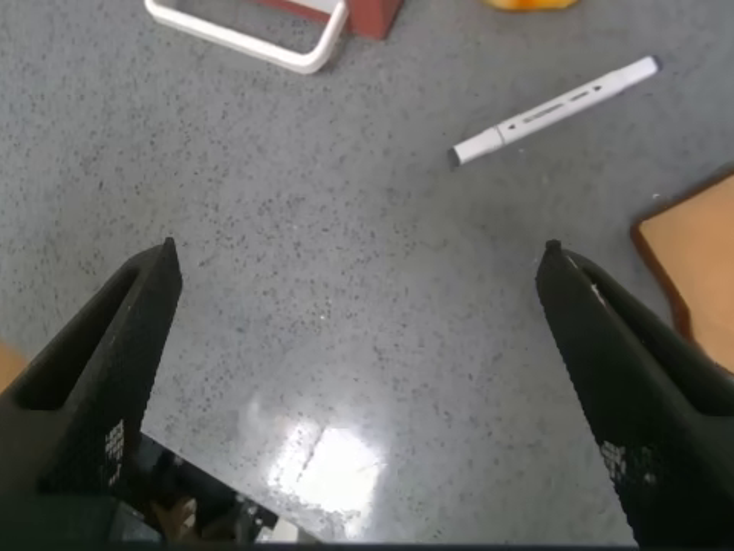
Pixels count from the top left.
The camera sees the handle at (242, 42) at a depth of 34 cm.
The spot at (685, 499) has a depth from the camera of 7 cm.
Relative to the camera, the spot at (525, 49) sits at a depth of 37 cm.
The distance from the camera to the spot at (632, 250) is 36 cm.
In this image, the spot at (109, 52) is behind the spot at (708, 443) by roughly 33 cm.
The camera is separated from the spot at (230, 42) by 35 cm.
